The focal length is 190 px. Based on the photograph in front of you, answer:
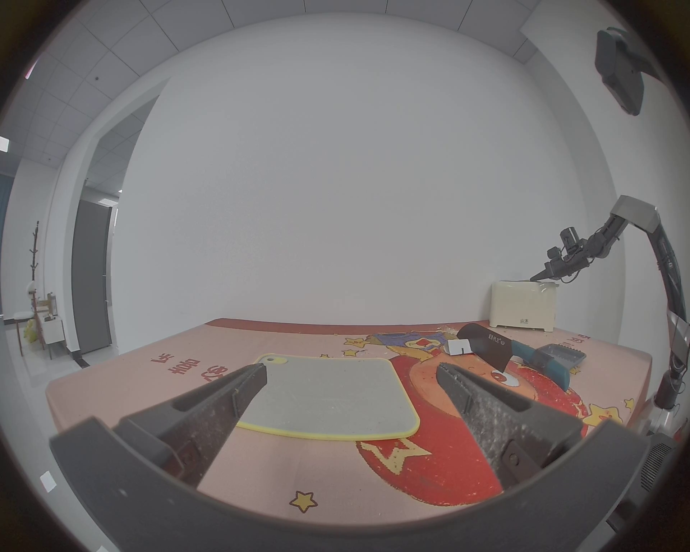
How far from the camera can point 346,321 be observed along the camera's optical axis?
617mm

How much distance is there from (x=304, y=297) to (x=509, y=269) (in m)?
0.819

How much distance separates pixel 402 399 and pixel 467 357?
217mm

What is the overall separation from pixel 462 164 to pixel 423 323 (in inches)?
25.86

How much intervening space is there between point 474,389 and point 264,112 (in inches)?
39.68

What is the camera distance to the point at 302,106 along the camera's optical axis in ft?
1.982

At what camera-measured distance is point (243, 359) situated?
0.325m

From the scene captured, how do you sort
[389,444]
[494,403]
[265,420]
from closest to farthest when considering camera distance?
1. [494,403]
2. [389,444]
3. [265,420]

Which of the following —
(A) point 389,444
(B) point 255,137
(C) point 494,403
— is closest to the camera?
(C) point 494,403

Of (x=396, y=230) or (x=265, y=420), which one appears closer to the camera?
(x=265, y=420)

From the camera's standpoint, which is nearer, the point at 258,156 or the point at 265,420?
the point at 265,420

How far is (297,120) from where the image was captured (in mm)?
606

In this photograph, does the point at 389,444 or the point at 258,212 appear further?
the point at 258,212

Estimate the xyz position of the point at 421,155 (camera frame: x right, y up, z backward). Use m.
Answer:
(0.286, 0.469, -0.621)

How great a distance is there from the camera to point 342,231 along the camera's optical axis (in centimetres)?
61.9

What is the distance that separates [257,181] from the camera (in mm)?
608

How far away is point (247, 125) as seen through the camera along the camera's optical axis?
597 mm

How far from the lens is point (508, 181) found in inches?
24.53

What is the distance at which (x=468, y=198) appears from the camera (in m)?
0.624

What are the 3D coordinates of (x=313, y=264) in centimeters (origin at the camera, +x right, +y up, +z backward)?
(-11.2, 3.9, -61.7)

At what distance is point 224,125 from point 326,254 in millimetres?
764

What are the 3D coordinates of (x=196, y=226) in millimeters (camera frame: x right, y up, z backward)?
(-595, 198, -603)

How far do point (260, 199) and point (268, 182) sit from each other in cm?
7.4
